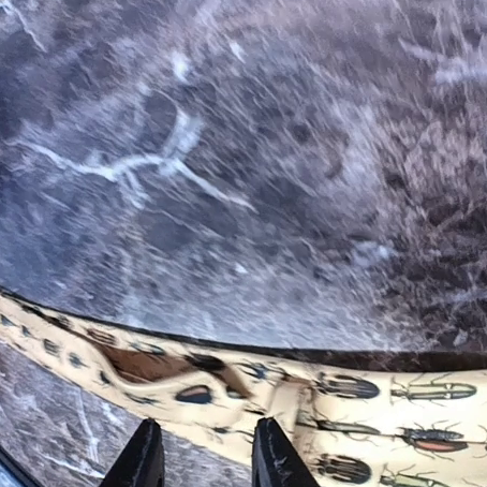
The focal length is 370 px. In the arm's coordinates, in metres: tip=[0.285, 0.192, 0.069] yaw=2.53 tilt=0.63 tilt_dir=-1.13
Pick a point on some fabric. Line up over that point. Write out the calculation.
Fabric: pixel (466, 436)
Where the gripper would land: (287, 356)
Error right in the picture ≈ 0.080 m
Error up in the picture ≈ -0.021 m
Picture right, in the arm's axes = (cos(yaw), sin(yaw)) = (cos(2.53), sin(2.53)) = (-0.819, 0.574)
Picture up, in the arm's axes = (-sin(yaw), cos(yaw)) = (-0.574, -0.819)
Move = error right * picture right + error up * picture up = 0.080 * (-0.819, 0.574) + (-0.021) * (-0.574, -0.819) = (-0.053, 0.063) m
Target = tip + move = (0.285, 0.192) + (-0.053, 0.063) = (0.232, 0.255) m
Length of the move = sqrt((-0.053)^2 + 0.063^2) = 0.082 m
Lined up before the move (within 0.02 m)? 0.082 >= 0.02, so no
